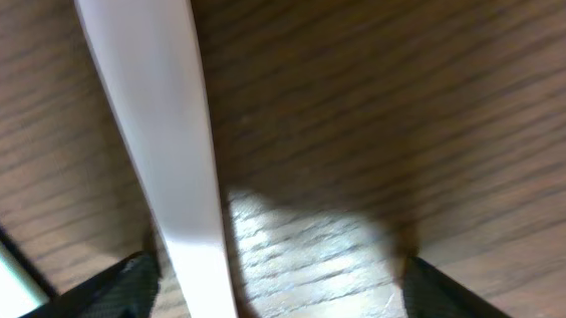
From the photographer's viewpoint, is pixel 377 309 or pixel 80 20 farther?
pixel 377 309

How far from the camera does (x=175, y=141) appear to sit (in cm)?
7.4

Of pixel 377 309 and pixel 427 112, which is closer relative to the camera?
pixel 427 112

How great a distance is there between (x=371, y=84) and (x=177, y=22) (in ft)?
0.146

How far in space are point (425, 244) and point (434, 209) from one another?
11mm

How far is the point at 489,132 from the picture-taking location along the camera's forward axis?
3.14 inches

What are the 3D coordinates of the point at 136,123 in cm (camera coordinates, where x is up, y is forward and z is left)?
(0.8, 7.2, 3.3)

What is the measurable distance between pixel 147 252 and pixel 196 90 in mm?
51

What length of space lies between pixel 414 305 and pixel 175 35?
0.090m

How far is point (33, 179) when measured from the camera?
8.5 centimetres

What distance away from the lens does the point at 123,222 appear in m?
0.090

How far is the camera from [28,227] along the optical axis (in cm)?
9.0

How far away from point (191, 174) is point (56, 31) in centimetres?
4.3

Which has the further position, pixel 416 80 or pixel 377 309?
pixel 377 309

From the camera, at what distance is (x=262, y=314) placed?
0.334 feet

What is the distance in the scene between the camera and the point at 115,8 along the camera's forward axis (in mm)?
64

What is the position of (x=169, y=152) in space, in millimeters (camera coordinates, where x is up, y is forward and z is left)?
(1, 75, 26)

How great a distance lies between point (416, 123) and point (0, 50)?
0.099 m

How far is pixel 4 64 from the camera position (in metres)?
0.074

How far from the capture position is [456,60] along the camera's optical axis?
0.074 metres

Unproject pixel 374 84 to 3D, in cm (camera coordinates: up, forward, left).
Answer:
(1.7, 7.6, -2.1)
